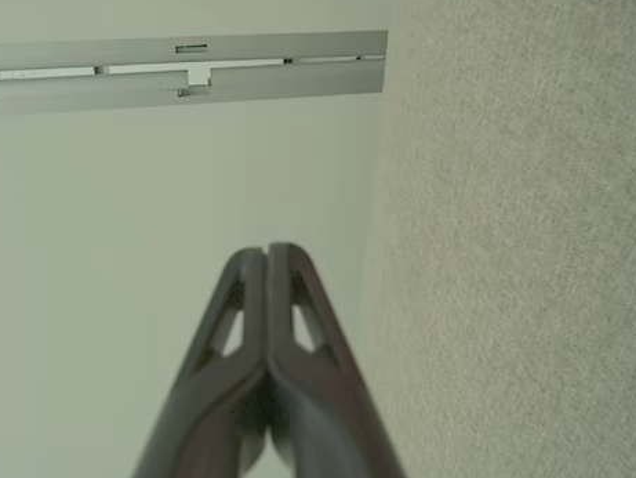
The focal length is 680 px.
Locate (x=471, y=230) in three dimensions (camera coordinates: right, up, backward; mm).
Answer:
(64, 4, -299)

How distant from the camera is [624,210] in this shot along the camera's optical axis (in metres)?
0.20

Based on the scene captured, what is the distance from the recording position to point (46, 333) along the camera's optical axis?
890 mm

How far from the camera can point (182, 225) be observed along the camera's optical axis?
844mm

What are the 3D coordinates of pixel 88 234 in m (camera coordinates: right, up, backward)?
(-0.283, 0.005, -0.820)

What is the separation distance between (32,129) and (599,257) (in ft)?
2.19

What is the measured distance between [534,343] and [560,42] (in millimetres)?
104

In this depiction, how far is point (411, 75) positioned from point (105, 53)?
449 millimetres

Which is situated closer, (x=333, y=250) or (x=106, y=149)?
(x=106, y=149)

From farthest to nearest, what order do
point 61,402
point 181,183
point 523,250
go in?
1. point 61,402
2. point 181,183
3. point 523,250

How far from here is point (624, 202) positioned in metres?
0.20

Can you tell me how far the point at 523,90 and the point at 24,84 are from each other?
59.7 cm

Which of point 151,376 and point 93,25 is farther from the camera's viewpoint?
point 151,376

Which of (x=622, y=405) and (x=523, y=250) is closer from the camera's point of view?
(x=622, y=405)

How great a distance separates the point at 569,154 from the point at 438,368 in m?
0.16

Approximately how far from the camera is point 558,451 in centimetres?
24.4

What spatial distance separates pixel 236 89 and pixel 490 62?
1.717 ft

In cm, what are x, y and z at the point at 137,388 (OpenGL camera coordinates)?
(-26.5, -22.0, -98.6)

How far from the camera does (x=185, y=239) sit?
0.86m

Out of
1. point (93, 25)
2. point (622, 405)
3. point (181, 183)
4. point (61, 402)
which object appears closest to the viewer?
point (622, 405)

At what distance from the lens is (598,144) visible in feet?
0.68

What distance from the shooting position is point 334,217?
0.89m

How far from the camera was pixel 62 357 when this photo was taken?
91.8 cm
